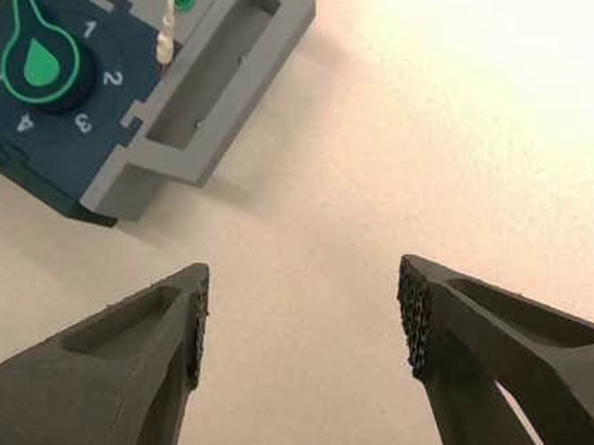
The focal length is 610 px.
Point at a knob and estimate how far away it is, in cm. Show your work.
Location: (46, 68)
Edge pixels: (5, 85), (65, 30)
Apparent size = √((65 - 5)² + (85 - 30)²) = 81 px
Physical size ≈ 4.1 cm
Distance from the camera = focal length × physical size / apparent size = 610 × 4.1 / 81 = 30.9 cm
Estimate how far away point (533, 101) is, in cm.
39.3
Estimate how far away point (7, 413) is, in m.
0.072
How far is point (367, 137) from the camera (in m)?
0.398
